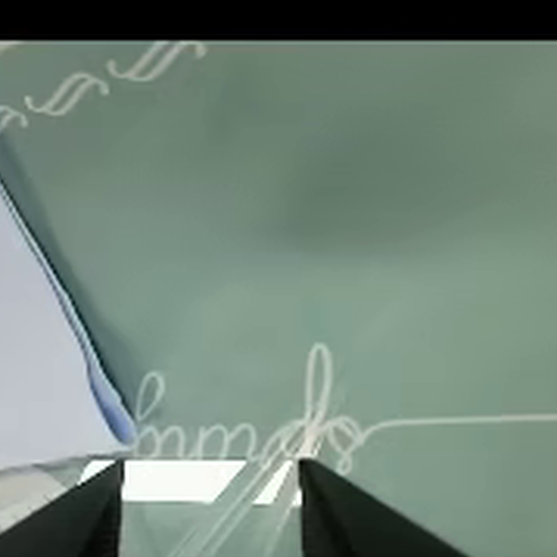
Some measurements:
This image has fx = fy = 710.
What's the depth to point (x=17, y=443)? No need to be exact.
Maybe 0.30 meters.

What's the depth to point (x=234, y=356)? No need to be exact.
Maybe 0.24 meters.

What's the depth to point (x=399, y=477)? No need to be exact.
Maybe 0.23 meters.

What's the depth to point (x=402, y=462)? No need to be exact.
Maybe 0.23 meters.

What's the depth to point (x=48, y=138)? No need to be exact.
Maybe 0.24 meters.

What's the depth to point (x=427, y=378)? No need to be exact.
Maybe 0.21 meters.

